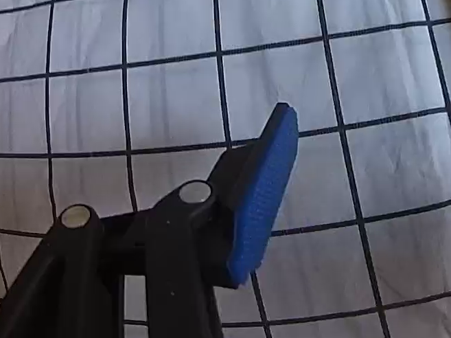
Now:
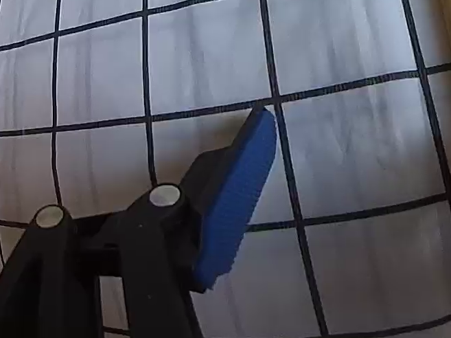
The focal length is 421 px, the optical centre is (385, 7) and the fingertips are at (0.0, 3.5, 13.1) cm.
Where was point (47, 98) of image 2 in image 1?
[117, 124]
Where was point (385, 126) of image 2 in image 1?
[425, 147]
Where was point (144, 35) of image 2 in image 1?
[220, 72]
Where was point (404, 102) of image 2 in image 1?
[439, 130]
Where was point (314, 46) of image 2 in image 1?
[371, 87]
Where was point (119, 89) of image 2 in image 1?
[198, 118]
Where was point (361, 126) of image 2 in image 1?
[407, 147]
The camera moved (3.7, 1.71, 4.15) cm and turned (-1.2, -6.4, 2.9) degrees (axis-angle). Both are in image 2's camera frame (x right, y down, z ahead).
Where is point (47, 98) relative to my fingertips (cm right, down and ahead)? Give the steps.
Same point in image 1: (117, 124)
Lens distortion: too large to triangulate
Estimated depth ~ 12.3 cm
Right of the camera ~ -13.3 cm
Down from the camera ~ 3.6 cm
Offset = (right, down, depth) - fingertips = (-13.3, 3.6, 12.3) - (0.0, 3.5, 13.1) = (-13.3, 0.1, -0.8) cm
Between the fingers? no
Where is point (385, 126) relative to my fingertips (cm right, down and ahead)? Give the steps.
Same point in image 1: (425, 147)
Lens distortion: small
With the camera's turn undone = (425, 147) rotated by (1.2, 6.4, -2.9) degrees = (480, 136)
Disparity in x = 480 - 385 = 95 px
Pixels from centre = 480 - 385 = 95 px
Depth = (focal length * move right - pixels from centre * move ahead) / disparity = (421 * 3.7 - 95 * 4.15) / 95 = (1557.7 - 394.25) / 95 = 1163.45 / 95 = 12.2 cm
Right of the camera = (x - centre x) * depth / focal length = (385 - 385) * 12.2 / 421 = 0.0 cm
Down from the camera = (y - centre y) * depth / focal length = (126 - 7) * 12.2 / 421 = 3.4 cm
Offset = (right, down, depth) - fingertips = (0.0, 3.4, 12.2) - (0.0, 3.5, 13.1) = (0.0, -0.1, -0.9) cm
Between the fingers? yes
